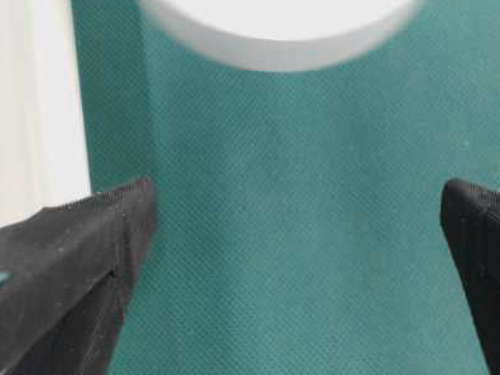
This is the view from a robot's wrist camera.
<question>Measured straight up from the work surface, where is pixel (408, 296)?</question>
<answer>0.0 cm</answer>
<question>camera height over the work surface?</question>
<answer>23.4 cm</answer>
